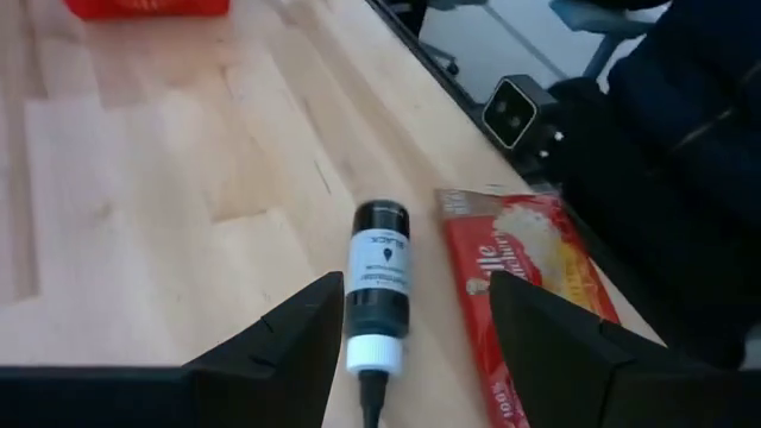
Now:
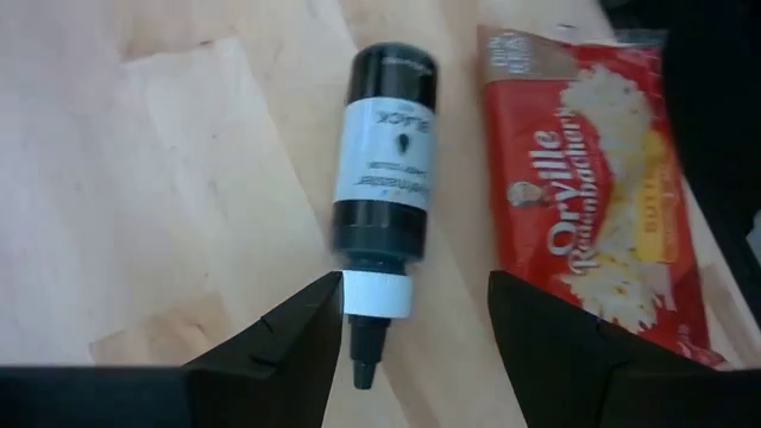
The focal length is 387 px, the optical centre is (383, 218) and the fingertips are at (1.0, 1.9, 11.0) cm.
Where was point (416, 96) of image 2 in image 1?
[394, 227]
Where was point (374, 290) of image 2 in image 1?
[374, 346]
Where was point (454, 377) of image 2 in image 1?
out of view
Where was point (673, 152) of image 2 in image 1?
[586, 257]
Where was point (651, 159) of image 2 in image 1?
[568, 262]
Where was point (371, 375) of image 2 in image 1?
[375, 417]
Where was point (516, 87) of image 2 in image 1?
[462, 221]
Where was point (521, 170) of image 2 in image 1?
[473, 271]
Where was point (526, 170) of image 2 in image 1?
[476, 271]
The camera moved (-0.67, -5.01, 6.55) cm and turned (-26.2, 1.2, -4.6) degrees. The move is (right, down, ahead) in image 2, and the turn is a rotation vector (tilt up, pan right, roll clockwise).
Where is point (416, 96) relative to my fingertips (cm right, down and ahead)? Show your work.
In image 1: (394, 227)
Lens distortion: small
Without the rotation = (394, 227) rotated by (26.2, -1.2, 4.6) degrees = (393, 40)
Disparity in y = 40 - 96 = -56 px
Pixels from centre = 40 - 218 = -178 px
Depth = (focal length * move down - pixels from centre * move ahead) / disparity = (387 * (-5.01) - (-178) * 6.55) / (-56) = (-1938.87 - (-1165.9)) / (-56) = -772.97 / (-56) = 13.8 cm
Right of the camera = (x - centre x) * depth / focal length = (416 - 383) * 13.8 / 387 = 1.2 cm
Down from the camera = (y - centre y) * depth / focal length = (96 - 218) * 13.8 / 387 = -4.4 cm
Offset = (right, down, depth) - fingertips = (1.2, -4.4, 13.8) - (1.0, 1.9, 11.0) = (0.2, -6.3, 2.8) cm
If I closed now, would that point be between the fingertips? no
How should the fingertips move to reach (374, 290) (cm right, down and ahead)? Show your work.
In image 1: (374, 346)
Lens distortion: small
Without the rotation = (374, 346) rotated by (26.2, -1.2, 4.6) degrees = (363, 163)
Disparity in y = 163 - 290 = -127 px
Pixels from centre = 163 - 218 = -55 px
Depth = (focal length * move down - pixels from centre * move ahead) / disparity = (387 * (-5.01) - (-55) * 6.55) / (-127) = (-1938.87 - (-360.25)) / (-127) = -1578.62 / (-127) = 12.4 cm
Right of the camera = (x - centre x) * depth / focal length = (374 - 383) * 12.4 / 387 = -0.3 cm
Down from the camera = (y - centre y) * depth / focal length = (290 - 218) * 12.4 / 387 = 2.3 cm
Offset = (right, down, depth) - fingertips = (-0.3, 2.3, 12.4) - (1.0, 1.9, 11.0) = (-1.3, 0.4, 1.4) cm
If I closed now, would that point be between the fingertips? maybe
